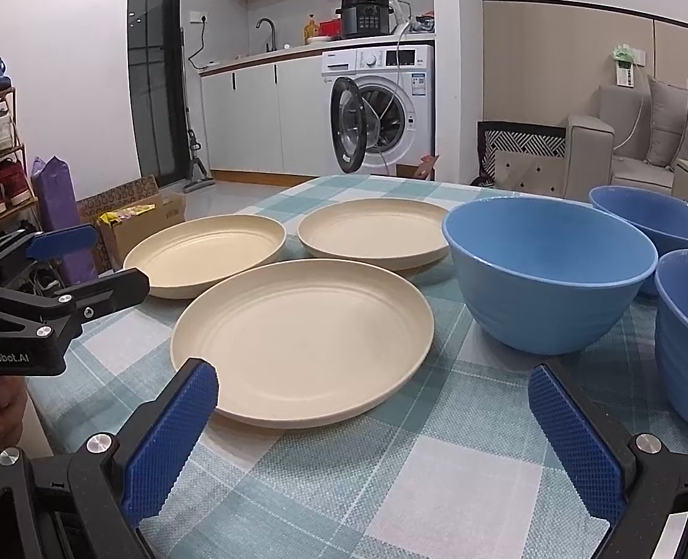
Is the back bowl located at (658, 217) out past 60cm from the camera?
(1) No
(2) Yes
(1) No
depth of the spot at pixel (74, 311)
(1) 6.7cm
(2) 27.2cm
(3) 13.5cm
(3) 13.5cm
Which of the spot at pixel (638, 393) and the spot at pixel (144, 25) is at the front, depth-wise?
(1) the spot at pixel (144, 25)
(2) the spot at pixel (638, 393)
(2) the spot at pixel (638, 393)
What's the camera's distance to the spot at pixel (140, 281)?
(1) 17.0cm
(2) 30.5cm
(3) 9.5cm
(1) 17.0cm
depth from camera for the spot at pixel (178, 252)
(1) 44.8cm
(2) 30.3cm
(3) 97.8cm
(4) 66.2cm
(1) 44.8cm
I need to know which is nearer the camera, the spot at pixel (338, 396) or the spot at pixel (479, 127).
(1) the spot at pixel (338, 396)
(2) the spot at pixel (479, 127)
(1) the spot at pixel (338, 396)
Work out how far the spot at pixel (638, 393) is from the back bowl located at (658, 217).
(1) 26.8cm
(2) 13.8cm
(1) 26.8cm
